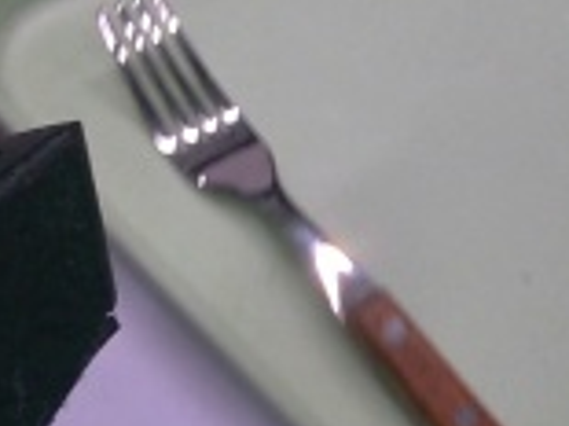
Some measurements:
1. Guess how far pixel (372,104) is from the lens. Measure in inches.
9.5
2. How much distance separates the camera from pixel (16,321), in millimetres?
82
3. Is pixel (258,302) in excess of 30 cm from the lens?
No
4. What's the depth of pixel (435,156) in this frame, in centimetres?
23.5
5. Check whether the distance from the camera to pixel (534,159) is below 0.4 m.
Yes
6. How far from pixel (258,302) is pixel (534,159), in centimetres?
9.8
